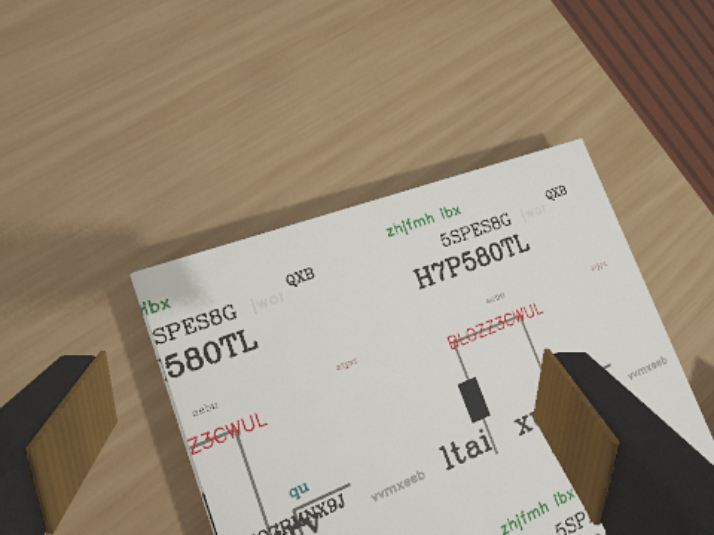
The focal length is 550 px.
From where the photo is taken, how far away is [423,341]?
17.7 centimetres

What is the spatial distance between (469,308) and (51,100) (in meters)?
0.15

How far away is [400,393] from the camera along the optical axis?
0.564ft

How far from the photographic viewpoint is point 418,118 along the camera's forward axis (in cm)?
20.6

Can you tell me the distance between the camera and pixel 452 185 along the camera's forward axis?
0.629ft

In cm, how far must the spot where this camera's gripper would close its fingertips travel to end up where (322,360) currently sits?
6.2

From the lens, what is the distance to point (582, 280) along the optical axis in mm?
197

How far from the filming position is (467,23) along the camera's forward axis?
0.22m

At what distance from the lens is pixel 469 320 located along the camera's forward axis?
0.600 ft

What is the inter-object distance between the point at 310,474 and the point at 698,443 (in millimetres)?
139

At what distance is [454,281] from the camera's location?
18.4 centimetres

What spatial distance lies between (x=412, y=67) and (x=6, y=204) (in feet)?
0.48

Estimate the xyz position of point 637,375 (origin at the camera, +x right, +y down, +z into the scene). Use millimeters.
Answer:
(99, 38, 195)

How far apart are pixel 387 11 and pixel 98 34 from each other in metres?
0.10

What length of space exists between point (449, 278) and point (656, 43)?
1338 mm

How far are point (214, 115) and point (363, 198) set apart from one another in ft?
0.19

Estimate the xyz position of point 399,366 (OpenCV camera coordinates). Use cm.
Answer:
(1.3, 3.1, 17.4)

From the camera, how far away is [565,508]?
0.584ft

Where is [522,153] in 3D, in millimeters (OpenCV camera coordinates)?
(65, -44, 215)
